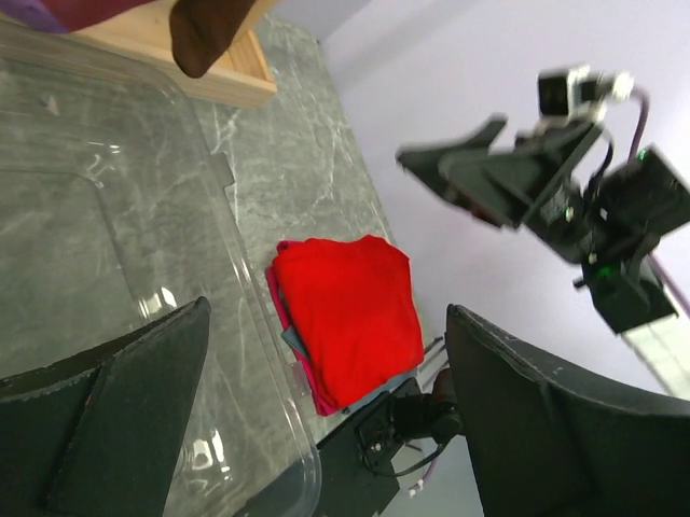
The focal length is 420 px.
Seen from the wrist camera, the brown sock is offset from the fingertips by 11 cm to the left.
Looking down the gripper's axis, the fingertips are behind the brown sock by 27 cm.
